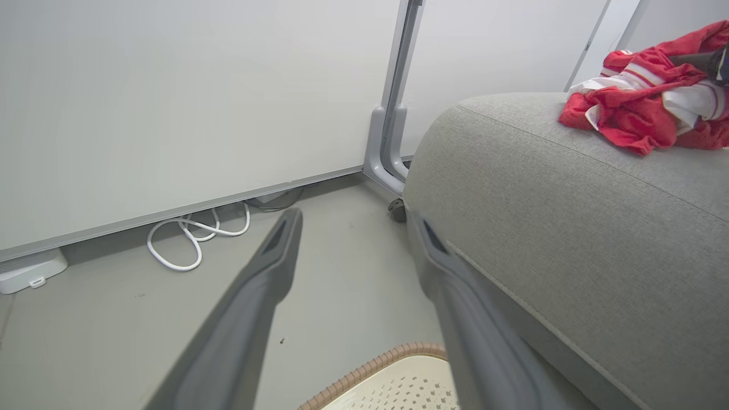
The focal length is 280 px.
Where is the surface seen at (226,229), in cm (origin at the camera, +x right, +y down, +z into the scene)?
(-30.0, 7.3, 60.5)

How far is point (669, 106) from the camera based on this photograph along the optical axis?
0.964 feet

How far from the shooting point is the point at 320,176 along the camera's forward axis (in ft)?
2.327

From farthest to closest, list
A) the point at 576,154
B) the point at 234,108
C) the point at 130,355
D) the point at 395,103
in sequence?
1. the point at 395,103
2. the point at 234,108
3. the point at 130,355
4. the point at 576,154

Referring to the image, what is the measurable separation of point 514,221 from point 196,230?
0.598 m

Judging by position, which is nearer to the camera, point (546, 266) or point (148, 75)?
point (546, 266)

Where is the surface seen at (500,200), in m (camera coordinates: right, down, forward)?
(0.192, 0.006, 0.392)

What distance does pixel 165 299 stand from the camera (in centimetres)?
45.4

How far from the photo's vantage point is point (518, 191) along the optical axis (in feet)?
1.217

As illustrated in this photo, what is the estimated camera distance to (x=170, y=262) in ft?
1.686

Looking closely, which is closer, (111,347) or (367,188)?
(111,347)

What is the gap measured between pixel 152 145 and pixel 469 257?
21.61 inches

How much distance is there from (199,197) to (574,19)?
1.383 meters

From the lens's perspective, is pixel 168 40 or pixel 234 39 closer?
pixel 168 40

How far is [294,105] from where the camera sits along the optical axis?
562mm

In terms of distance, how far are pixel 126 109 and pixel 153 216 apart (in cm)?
20.1

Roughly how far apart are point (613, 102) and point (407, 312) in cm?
42.9

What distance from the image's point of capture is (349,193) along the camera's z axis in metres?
0.792

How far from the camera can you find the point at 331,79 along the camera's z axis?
58.2 cm

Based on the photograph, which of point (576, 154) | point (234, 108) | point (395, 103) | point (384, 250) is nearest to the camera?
point (576, 154)

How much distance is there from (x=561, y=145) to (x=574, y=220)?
9.5 cm

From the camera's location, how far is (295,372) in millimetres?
394

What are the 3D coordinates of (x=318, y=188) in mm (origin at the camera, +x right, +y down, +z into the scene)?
(-128, -20, 790)
